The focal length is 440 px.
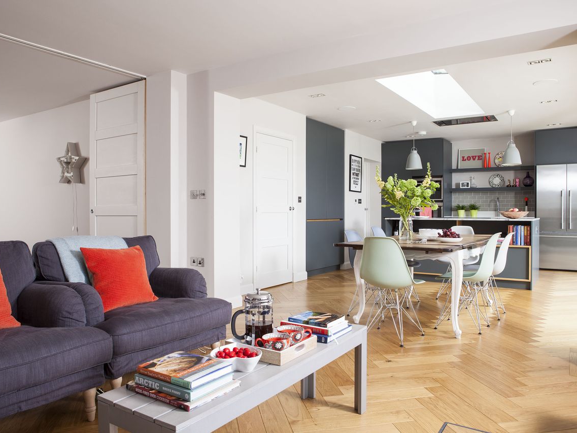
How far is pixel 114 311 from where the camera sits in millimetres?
2663

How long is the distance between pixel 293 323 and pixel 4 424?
59.8 inches

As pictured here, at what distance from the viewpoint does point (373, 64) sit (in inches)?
154

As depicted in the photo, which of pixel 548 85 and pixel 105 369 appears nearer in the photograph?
pixel 105 369

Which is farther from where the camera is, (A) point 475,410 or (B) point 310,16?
(B) point 310,16

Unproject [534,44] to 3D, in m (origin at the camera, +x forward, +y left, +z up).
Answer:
(3.39, -1.87, 1.30)

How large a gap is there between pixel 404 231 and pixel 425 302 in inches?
43.7

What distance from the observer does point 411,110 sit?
6.54 meters

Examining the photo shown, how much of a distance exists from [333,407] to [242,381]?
40.4 inches

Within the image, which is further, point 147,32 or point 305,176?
point 305,176

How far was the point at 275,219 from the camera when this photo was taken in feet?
20.6

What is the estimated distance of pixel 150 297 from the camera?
9.71 ft

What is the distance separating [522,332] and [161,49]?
419cm

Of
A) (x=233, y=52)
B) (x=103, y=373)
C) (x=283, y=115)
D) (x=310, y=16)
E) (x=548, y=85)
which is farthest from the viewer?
(x=283, y=115)

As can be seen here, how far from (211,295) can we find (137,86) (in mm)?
2547

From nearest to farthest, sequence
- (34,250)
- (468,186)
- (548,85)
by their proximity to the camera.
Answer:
(34,250) → (548,85) → (468,186)

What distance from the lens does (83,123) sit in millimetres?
6027

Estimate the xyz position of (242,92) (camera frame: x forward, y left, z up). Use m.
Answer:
(4.79, 0.50, 1.34)

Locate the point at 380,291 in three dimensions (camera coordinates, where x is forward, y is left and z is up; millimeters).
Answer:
(4223, -876, -713)

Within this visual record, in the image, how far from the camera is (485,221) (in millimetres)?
6757

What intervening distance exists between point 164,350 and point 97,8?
2604mm

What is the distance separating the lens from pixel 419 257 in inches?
163

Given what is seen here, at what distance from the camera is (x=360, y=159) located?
8.65 m
